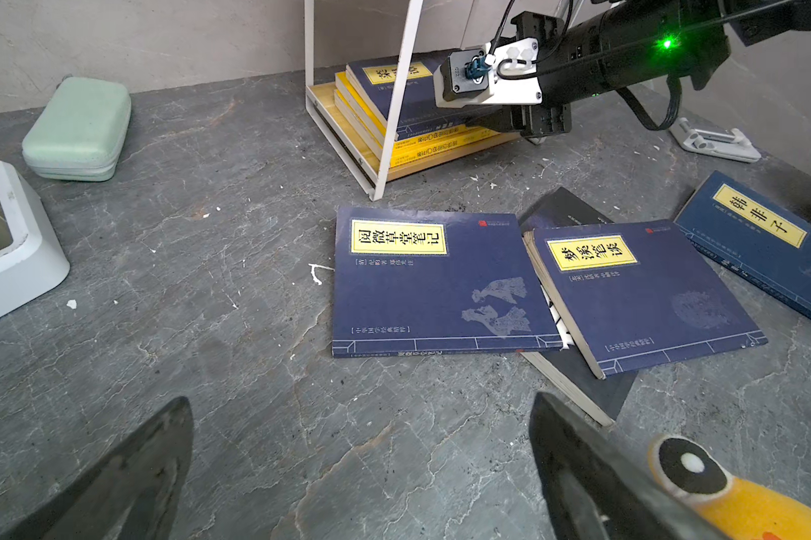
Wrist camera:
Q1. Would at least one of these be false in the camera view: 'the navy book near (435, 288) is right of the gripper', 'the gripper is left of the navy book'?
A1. No

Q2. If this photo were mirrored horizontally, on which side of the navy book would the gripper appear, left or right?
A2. Right

